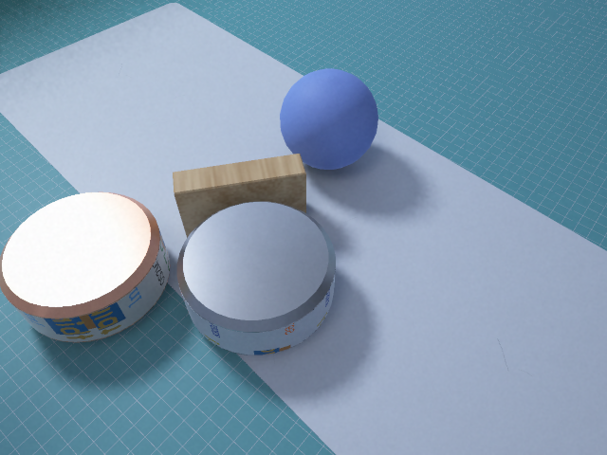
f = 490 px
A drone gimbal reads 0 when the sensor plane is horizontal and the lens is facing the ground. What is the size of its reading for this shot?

39 deg.

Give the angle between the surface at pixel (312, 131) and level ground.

65 deg.

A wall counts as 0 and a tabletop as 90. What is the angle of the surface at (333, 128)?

28 deg.

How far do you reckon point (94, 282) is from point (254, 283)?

8.2 cm.

